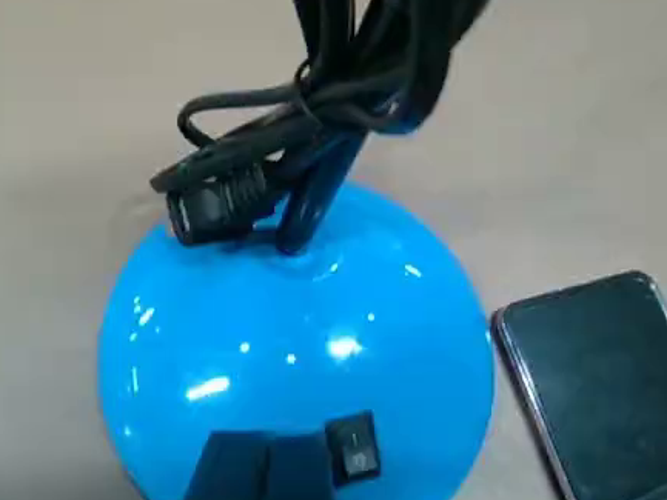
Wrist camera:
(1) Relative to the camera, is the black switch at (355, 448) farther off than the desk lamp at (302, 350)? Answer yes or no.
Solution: no
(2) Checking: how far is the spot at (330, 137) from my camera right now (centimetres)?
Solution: The camera is 13.4 cm from the spot at (330, 137).
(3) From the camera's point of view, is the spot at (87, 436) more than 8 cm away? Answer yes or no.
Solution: yes
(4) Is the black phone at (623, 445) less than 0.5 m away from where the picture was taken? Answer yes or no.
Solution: yes
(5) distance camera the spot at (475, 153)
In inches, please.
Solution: The camera is 10.4 in from the spot at (475, 153).
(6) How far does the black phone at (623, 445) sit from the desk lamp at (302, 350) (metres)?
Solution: 0.124 m or so.
